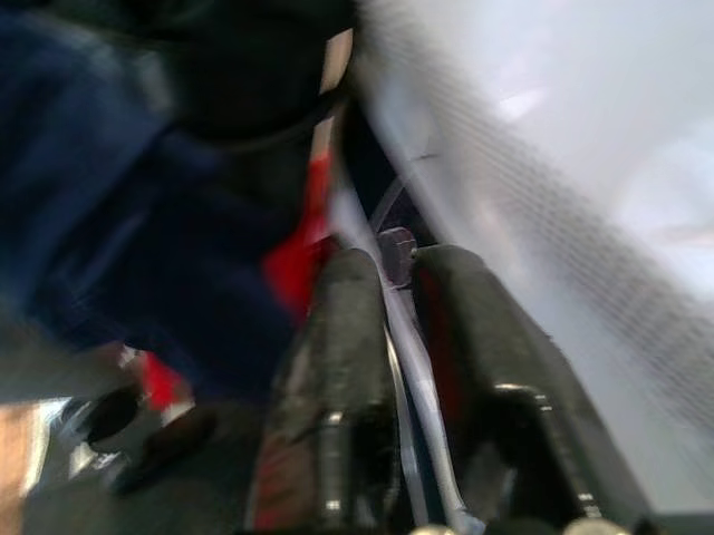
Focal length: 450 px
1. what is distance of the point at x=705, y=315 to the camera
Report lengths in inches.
6.2 in
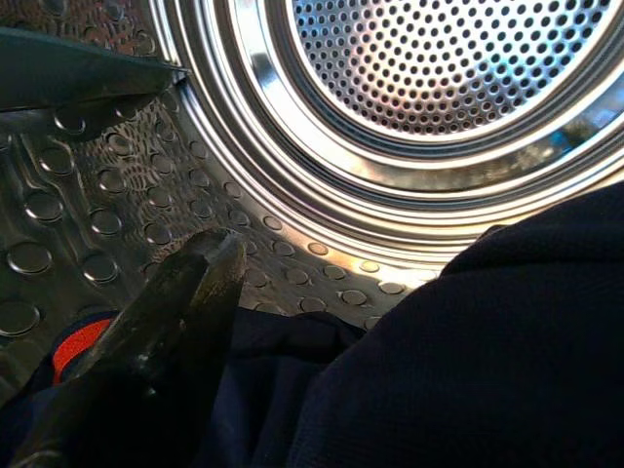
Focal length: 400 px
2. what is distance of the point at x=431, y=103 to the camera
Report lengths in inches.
18.0 in
